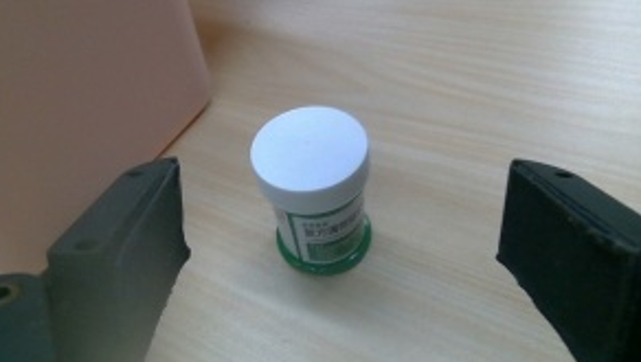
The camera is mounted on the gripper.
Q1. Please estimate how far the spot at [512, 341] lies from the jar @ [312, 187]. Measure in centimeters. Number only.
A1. 8.8

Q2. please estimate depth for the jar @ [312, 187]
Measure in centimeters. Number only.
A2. 14.9

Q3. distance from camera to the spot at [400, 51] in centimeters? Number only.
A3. 28.3

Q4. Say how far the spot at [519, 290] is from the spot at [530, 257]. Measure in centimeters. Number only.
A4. 9.6

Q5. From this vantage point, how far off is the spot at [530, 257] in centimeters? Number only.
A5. 9.3

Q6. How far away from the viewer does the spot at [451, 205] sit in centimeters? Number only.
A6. 20.8

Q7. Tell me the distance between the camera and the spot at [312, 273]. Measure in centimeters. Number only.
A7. 18.7

